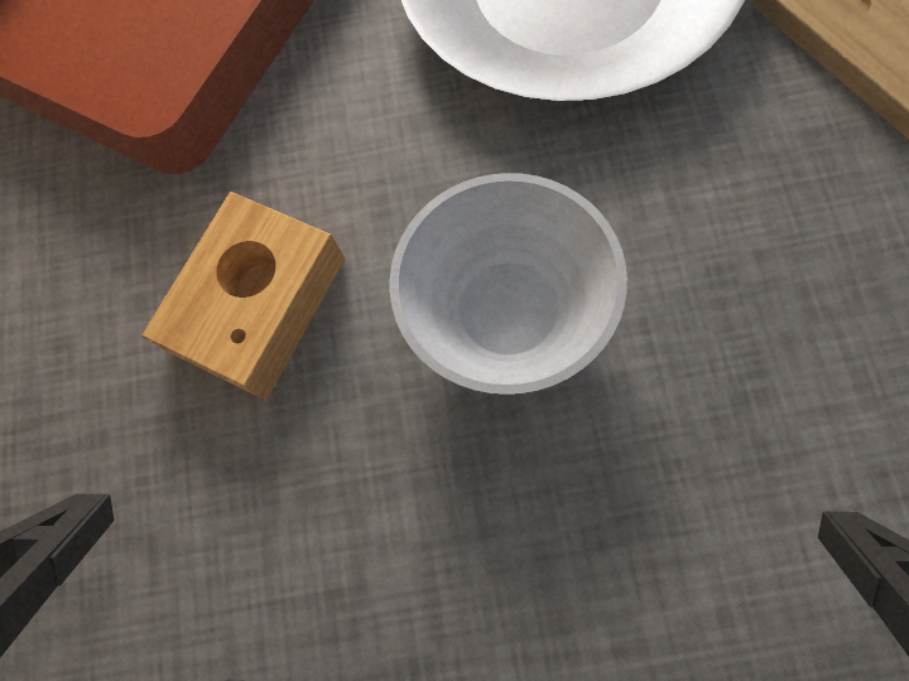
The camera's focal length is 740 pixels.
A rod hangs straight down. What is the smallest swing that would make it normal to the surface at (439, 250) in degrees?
58 deg
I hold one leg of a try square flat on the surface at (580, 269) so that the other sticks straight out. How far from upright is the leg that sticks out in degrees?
57 deg
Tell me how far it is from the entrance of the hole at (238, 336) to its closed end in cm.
0.6 cm
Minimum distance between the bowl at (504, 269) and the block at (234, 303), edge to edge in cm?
3.4 cm
